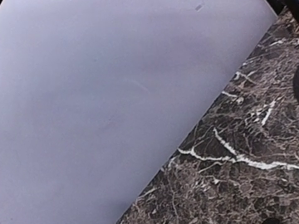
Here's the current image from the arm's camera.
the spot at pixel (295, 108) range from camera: 30 centimetres
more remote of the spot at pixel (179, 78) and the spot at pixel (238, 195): The spot at pixel (179, 78)
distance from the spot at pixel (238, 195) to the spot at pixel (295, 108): 12 centimetres
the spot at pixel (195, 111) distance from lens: 51 centimetres
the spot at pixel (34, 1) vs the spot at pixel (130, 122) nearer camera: The spot at pixel (34, 1)
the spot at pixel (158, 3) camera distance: 46 centimetres
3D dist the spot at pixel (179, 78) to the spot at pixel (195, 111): 7 centimetres
